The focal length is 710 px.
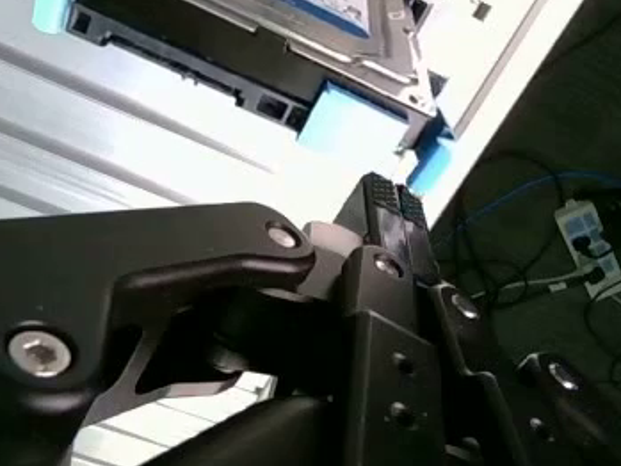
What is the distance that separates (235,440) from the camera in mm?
78

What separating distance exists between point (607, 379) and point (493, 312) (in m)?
0.338

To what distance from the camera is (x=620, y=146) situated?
1244 millimetres

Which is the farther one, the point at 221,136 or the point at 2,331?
the point at 221,136

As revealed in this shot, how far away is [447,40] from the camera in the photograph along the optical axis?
13.48 inches

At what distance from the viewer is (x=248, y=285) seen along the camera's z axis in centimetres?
11.0

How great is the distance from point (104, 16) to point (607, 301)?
4.639 ft

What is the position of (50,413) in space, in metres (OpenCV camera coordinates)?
(-0.025, 0.018, 0.068)

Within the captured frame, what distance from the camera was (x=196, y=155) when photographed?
0.380 metres

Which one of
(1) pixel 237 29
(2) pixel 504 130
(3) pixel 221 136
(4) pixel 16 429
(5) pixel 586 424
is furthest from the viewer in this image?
(2) pixel 504 130

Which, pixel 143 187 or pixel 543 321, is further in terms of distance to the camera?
pixel 543 321

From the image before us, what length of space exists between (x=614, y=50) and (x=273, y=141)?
0.975m

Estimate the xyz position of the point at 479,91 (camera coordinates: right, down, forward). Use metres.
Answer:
(0.086, -0.072, 0.359)

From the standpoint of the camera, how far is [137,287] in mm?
90

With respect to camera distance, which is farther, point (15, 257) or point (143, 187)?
point (143, 187)

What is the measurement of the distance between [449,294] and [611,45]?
1.173 m

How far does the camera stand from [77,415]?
0.232 ft

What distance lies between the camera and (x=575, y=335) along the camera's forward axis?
1467mm

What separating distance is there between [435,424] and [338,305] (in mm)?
32

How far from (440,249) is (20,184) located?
3.529ft

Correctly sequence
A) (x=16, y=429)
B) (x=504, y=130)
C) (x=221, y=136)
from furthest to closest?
1. (x=504, y=130)
2. (x=221, y=136)
3. (x=16, y=429)

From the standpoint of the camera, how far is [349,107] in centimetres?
19.4

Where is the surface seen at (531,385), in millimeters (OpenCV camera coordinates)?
(37, 25, 114)
